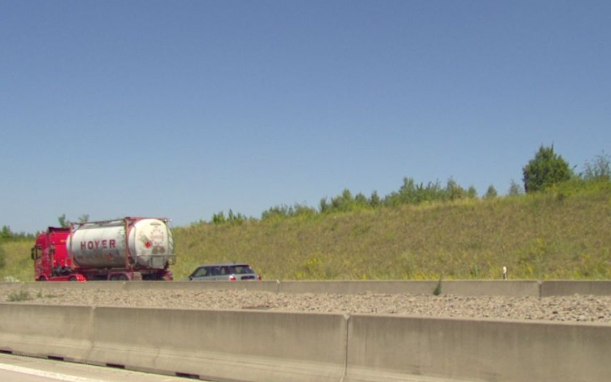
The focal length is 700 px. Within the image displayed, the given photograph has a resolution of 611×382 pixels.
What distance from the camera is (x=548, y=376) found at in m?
6.58

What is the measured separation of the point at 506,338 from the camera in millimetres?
6941

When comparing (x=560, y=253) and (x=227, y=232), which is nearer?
(x=560, y=253)

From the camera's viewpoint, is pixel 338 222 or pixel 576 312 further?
pixel 338 222

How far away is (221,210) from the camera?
205ft

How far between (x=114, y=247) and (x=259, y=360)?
2968cm

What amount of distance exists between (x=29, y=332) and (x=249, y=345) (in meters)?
6.46

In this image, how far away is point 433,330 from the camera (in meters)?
7.58

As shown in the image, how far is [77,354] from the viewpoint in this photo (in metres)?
12.5

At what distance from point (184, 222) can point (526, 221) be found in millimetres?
17917

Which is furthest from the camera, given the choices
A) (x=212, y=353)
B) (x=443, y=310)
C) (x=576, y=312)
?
(x=212, y=353)

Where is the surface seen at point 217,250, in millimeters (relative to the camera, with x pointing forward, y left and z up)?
(52520, 6539, -4400)

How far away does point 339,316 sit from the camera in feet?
28.1

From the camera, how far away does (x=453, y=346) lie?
735cm

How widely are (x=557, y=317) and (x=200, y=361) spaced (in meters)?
5.09

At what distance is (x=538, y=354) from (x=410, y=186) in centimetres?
7346

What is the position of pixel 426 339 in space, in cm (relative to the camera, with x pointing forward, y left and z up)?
(765, -135, -161)

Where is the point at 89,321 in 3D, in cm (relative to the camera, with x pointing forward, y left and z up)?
(1259, 389, -229)

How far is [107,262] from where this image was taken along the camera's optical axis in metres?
38.8

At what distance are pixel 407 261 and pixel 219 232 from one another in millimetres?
22037

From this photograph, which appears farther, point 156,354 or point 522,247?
point 522,247

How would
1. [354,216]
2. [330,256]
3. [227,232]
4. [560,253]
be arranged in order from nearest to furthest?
[560,253] → [330,256] → [354,216] → [227,232]

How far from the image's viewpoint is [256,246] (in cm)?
4997
